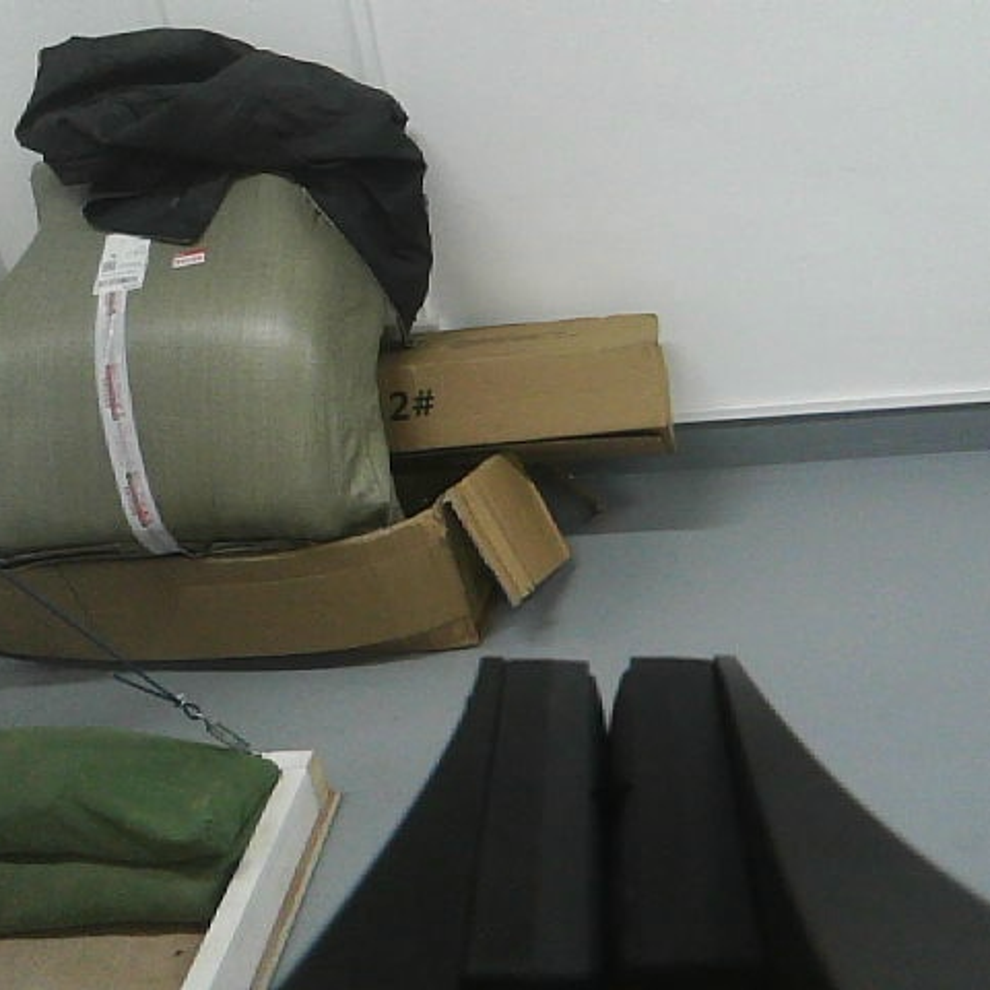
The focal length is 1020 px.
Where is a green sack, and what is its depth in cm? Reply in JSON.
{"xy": [110, 795], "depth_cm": 116.3}
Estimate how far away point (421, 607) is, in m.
1.574
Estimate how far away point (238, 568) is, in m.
1.518
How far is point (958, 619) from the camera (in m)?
1.570
